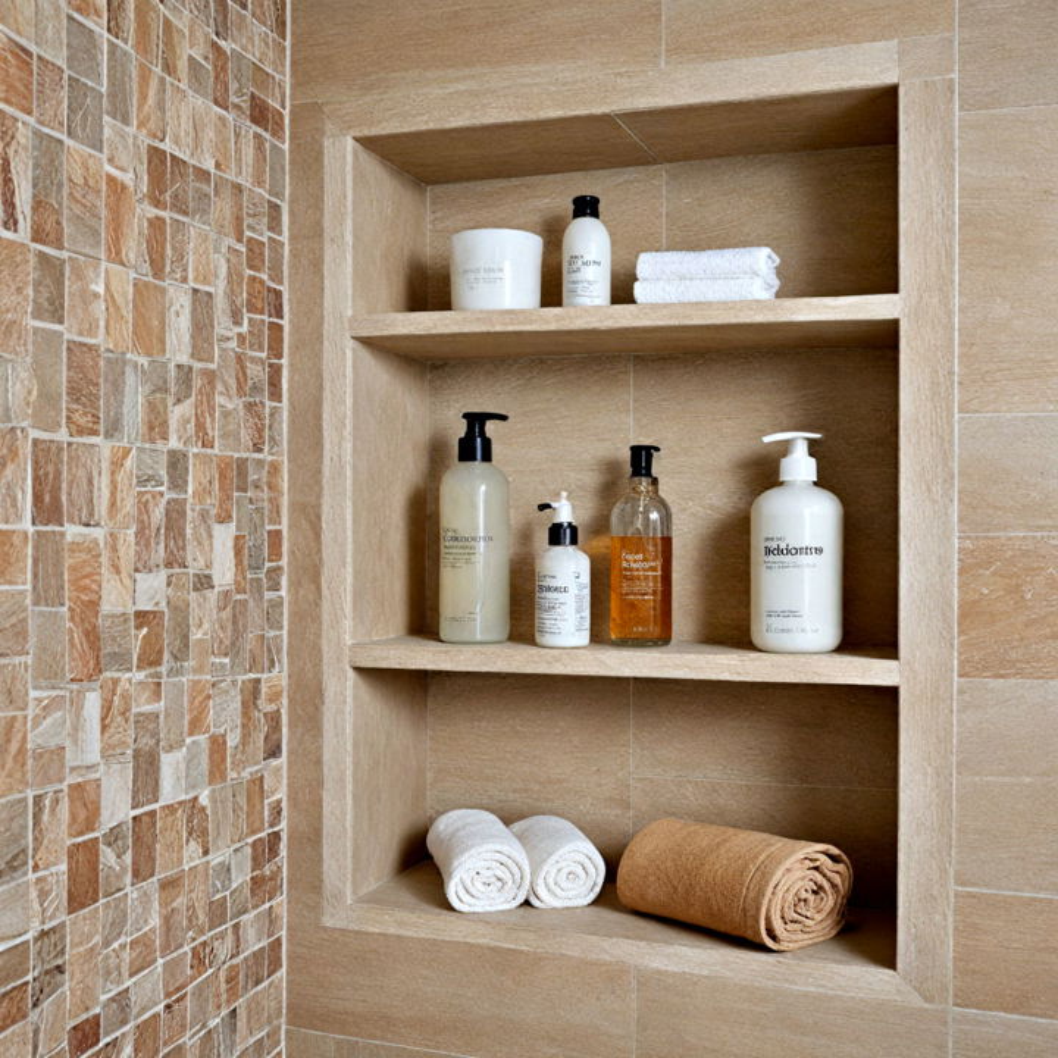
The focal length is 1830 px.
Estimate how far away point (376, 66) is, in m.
1.633
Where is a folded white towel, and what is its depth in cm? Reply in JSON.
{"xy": [704, 290], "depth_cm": 159.2}
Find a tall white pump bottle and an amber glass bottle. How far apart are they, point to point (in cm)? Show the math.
Tall white pump bottle: at (473, 541), depth ≈ 168.1 cm
Amber glass bottle: at (641, 559), depth ≈ 166.2 cm
Gap across the image ≈ 15.3 cm
Depth gap = 168.1 − 166.2 = 1.9 cm
Total distance = √(gap across the image² + depth gap²) = √(15.3² + 1.9²) = 15.4 cm
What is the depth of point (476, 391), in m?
1.797
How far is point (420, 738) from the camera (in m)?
1.798
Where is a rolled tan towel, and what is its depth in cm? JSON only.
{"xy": [738, 880], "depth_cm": 155.0}
